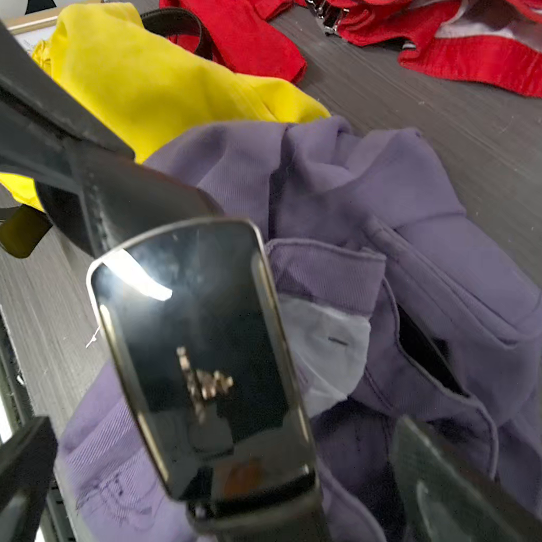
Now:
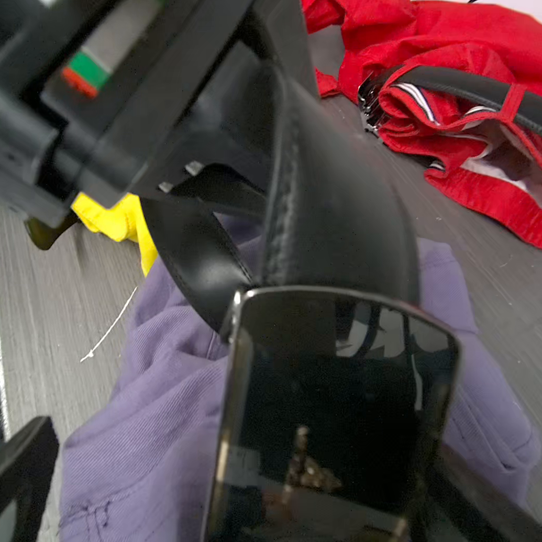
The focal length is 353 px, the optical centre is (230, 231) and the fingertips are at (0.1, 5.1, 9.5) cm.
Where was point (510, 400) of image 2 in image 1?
[509, 273]
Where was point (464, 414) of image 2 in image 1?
[450, 300]
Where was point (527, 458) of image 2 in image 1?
[531, 328]
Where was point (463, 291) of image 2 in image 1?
[439, 174]
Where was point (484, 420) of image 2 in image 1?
[473, 302]
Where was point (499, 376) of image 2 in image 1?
[495, 251]
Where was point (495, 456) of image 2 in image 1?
[491, 335]
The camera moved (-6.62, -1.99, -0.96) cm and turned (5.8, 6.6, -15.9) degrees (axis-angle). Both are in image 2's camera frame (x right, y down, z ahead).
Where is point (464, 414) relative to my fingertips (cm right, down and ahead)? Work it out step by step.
In image 1: (450, 300)
Lens distortion: small
Without the rotation = (450, 300) rotated by (-5.8, -6.6, 15.9) degrees = (373, 384)
Disparity in x = 373 - 464 = -91 px
Pixels from centre = 373 - 230 = 143 px
Depth = (focal length * move right - pixels from centre * move ahead) / disparity = (353 * (-6.62) - 143 * (-0.96)) / (-91) = (-2336.86 - (-137.28)) / (-91) = -2199.58 / (-91) = 24.2 cm
Right of the camera ≈ 16.2 cm
Down from the camera ≈ 11.7 cm
From the fingertips = (right, down, depth) - fingertips = (16.2, 11.7, 24.2) - (0.1, 5.1, 9.5) = (16.1, 6.6, 14.7) cm
Between the fingers? no
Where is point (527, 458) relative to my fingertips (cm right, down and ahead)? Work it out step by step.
In image 1: (531, 328)
Lens distortion: small
Without the rotation = (531, 328) rotated by (-5.8, -6.6, 15.9) degrees = (438, 429)
Disparity in x = 438 - 527 = -89 px
Pixels from centre = 438 - 230 = 208 px
Depth = (focal length * move right - pixels from centre * move ahead) / disparity = (353 * (-6.62) - 208 * (-0.96)) / (-89) = (-2336.86 - (-199.68)) / (-89) = -2137.18 / (-89) = 24.0 cm
Right of the camera ≈ 20.3 cm
Down from the camera ≈ 14.4 cm
From the fingertips = (right, down, depth) - fingertips = (20.3, 14.4, 24.0) - (0.1, 5.1, 9.5) = (20.2, 9.3, 14.5) cm
Between the fingers? no
